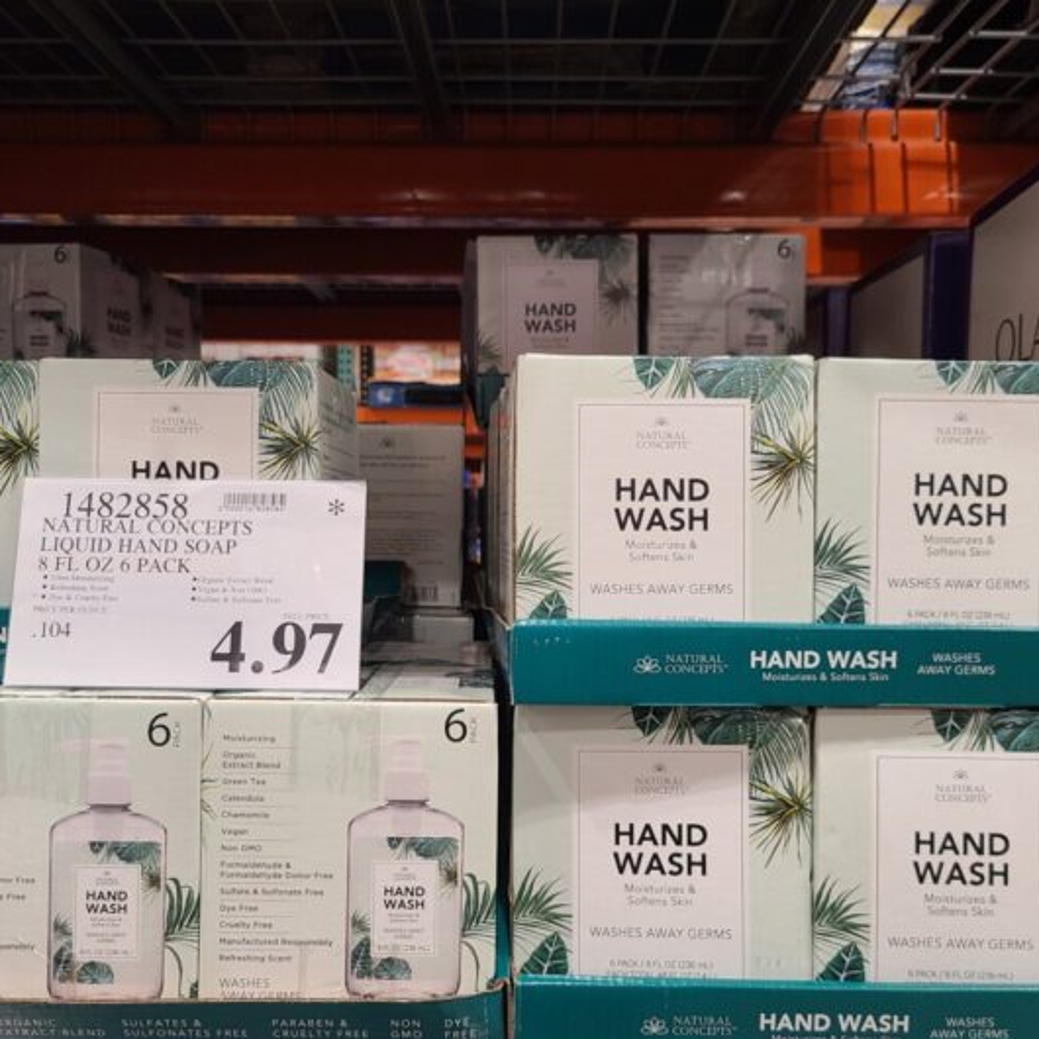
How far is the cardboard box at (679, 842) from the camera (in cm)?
63.2
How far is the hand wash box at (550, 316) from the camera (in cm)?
109.7
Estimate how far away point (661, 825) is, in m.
0.56
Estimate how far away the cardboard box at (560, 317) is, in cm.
109.7
